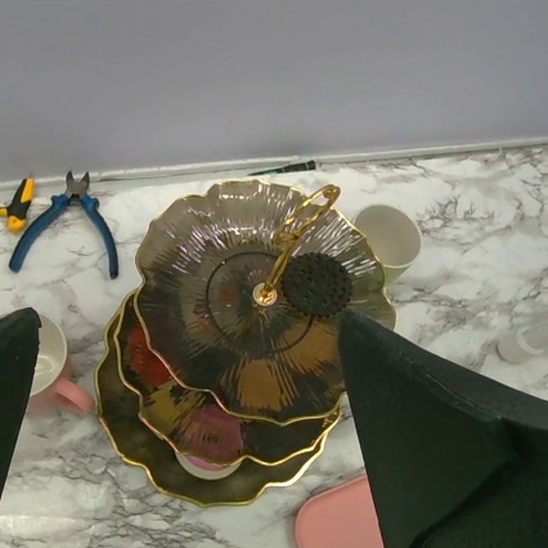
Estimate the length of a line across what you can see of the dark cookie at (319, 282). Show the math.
True span ≈ 4.6 cm
Opposite edges: (301, 312), (334, 258)
Apparent span = sqrt((334 - 301)^2 + (312 - 258)^2) = 63 px
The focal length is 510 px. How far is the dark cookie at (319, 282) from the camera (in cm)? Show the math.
Distance from the camera = focal length * true span / apparent span = 510 * 4.6 / 63 = 37.2 cm
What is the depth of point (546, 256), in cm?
69.1
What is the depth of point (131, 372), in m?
0.480
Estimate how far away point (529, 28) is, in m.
0.597
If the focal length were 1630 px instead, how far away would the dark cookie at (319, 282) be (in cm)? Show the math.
Distance from the camera = focal length * true span / apparent span = 1630 * 4.6 / 63 = 119.0 cm
